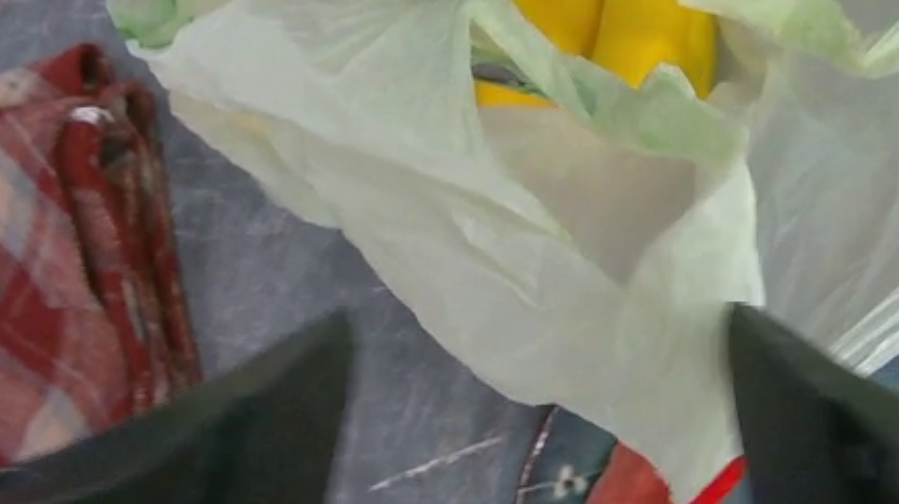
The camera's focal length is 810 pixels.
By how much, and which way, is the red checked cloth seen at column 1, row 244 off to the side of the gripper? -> left by 24.5 centimetres
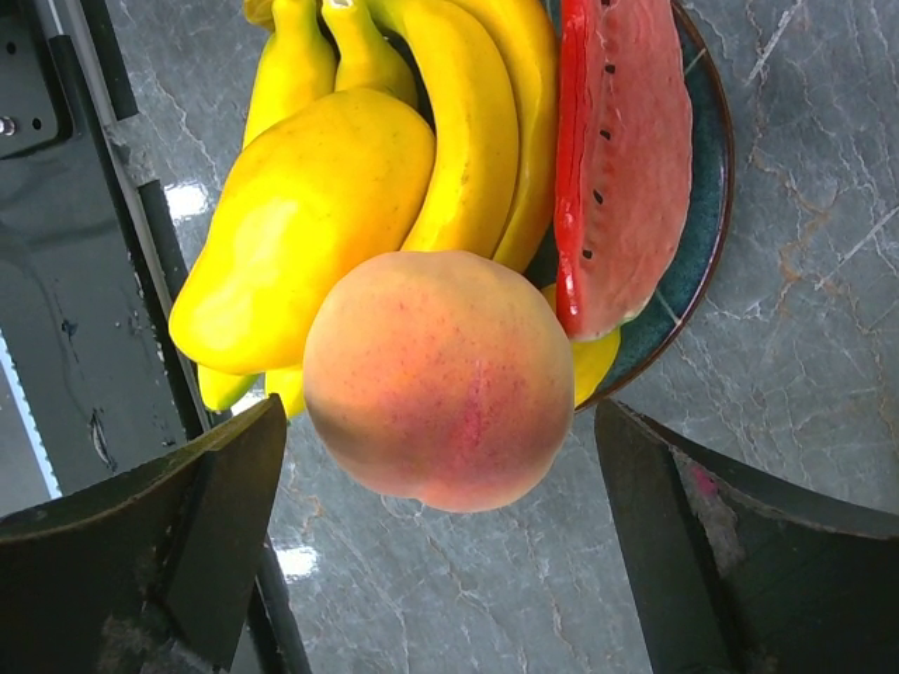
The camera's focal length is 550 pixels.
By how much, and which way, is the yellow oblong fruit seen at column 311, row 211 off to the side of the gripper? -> left by 4.1 centimetres
